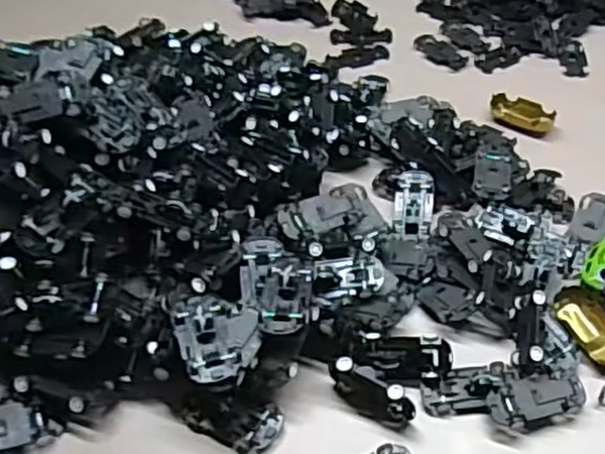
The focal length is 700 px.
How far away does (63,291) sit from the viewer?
0.495 m

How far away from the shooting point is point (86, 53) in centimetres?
62.8

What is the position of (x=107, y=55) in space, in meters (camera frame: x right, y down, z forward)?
(-0.148, -0.139, 0.636)

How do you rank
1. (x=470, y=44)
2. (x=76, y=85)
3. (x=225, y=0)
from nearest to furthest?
(x=76, y=85) < (x=470, y=44) < (x=225, y=0)

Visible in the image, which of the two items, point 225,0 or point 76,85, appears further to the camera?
point 225,0

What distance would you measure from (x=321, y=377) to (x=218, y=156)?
18.9cm

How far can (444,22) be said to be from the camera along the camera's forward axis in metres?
0.769

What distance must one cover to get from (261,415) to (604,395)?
224 mm

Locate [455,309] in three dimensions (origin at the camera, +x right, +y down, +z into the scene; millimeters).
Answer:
(109, 58, 484)

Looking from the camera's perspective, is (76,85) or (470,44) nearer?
(76,85)

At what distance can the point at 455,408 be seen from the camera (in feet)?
1.475

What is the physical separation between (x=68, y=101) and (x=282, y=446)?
11.02 inches

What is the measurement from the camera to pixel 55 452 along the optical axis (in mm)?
484

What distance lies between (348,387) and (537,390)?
0.125 m

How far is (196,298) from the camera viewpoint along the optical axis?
0.485m

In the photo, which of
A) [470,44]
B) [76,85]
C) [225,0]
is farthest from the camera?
[225,0]

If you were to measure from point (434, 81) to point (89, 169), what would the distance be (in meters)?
0.326

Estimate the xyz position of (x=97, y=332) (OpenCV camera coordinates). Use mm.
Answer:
(-119, 66, 485)

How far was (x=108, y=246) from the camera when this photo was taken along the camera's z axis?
516 millimetres

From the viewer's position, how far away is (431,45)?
73.3 centimetres

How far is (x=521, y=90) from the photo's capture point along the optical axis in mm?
668

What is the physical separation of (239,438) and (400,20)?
1.644ft
